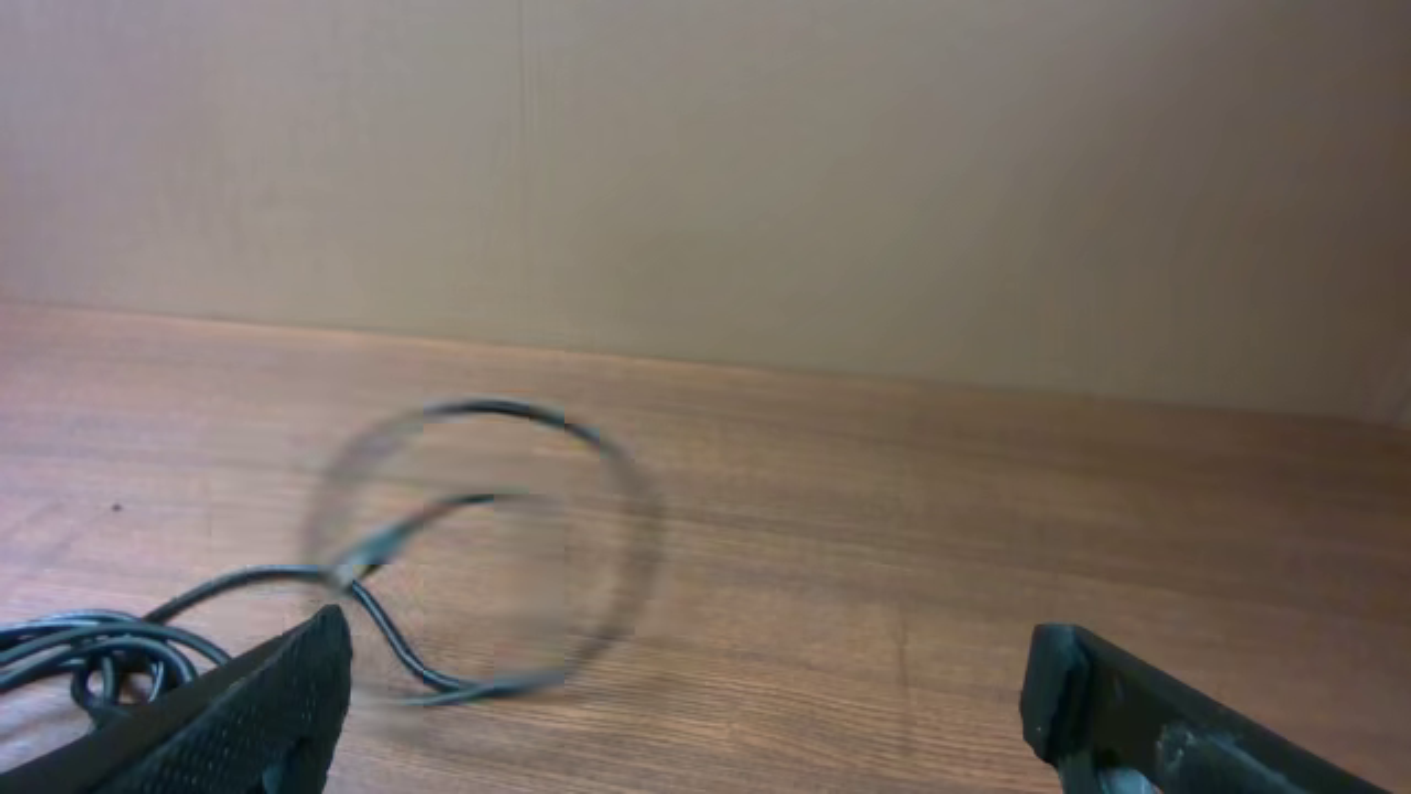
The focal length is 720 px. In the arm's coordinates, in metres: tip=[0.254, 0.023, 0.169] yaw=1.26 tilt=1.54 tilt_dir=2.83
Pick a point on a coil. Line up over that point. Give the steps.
Coil: pixel (65, 649)
Where the gripper would land: below the image
Gap right in the image ≈ -0.261 m
Gap up in the image ≈ 0.150 m
Image right, in the arm's axes = (cos(yaw), sin(yaw)) = (cos(1.26), sin(1.26)) = (0.306, 0.952)
Image up, in the arm's axes = (-sin(yaw), cos(yaw)) = (-0.952, 0.306)
Move = gap right × image right + gap up × image up = -0.261 × (0.306, 0.952) + 0.150 × (-0.952, 0.306) = (-0.223, -0.203) m
New position = tip + move = (0.254, 0.023) + (-0.223, -0.203) = (0.031, -0.180) m
Length of the move = √((-0.223)² + (-0.203)²) = 0.302 m
Lined up already (within 0.02 m)? 0.302 ≥ 0.02, so no
